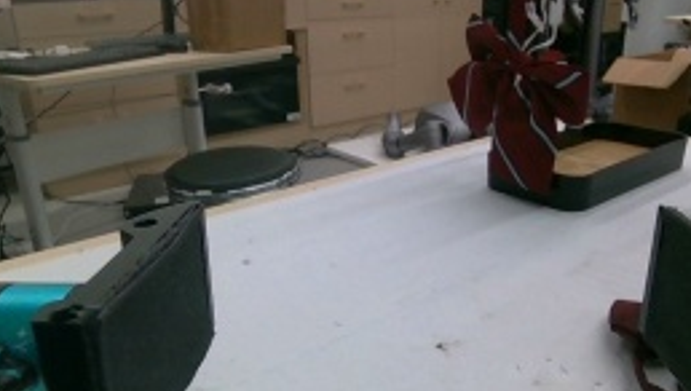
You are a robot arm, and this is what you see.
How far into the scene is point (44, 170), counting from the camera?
Maybe 68.5 in.
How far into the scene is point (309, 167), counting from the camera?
Maybe 107.3 in.
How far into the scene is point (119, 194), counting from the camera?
Maybe 94.7 in.
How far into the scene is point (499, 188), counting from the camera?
Maybe 19.5 in.
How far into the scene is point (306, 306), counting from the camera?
Maybe 12.9 in.
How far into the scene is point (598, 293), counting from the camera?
Maybe 13.0 in.
